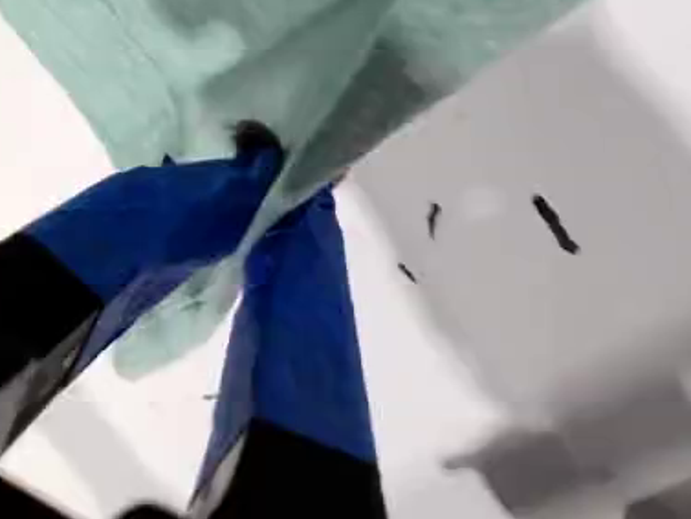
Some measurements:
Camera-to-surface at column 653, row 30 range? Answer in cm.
Approx. 16.4 cm.
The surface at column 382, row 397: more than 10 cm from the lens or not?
Yes.
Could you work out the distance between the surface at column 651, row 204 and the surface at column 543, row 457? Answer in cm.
Approx. 8.7 cm.
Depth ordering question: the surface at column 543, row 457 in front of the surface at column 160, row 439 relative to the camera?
Yes.
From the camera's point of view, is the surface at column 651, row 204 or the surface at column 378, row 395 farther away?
The surface at column 378, row 395.
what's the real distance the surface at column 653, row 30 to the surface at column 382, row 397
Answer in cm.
Approx. 12.3 cm.
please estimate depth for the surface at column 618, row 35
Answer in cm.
Approx. 16.6 cm.
